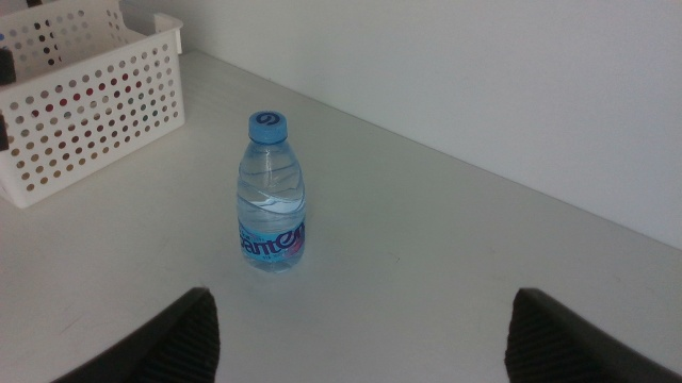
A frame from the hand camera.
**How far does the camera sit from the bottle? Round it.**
41 cm

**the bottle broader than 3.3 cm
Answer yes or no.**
yes

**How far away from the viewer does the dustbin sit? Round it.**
53 cm

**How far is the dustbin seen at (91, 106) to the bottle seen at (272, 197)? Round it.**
27 cm

